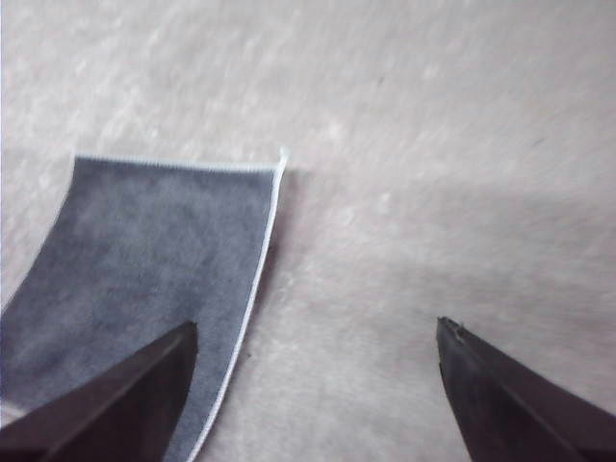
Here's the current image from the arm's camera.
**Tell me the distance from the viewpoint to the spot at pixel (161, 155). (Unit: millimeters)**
412

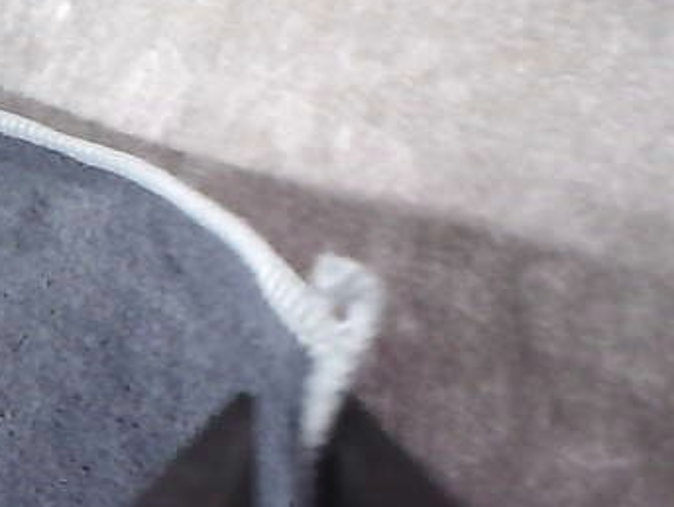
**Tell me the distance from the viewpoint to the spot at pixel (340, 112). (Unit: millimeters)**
182

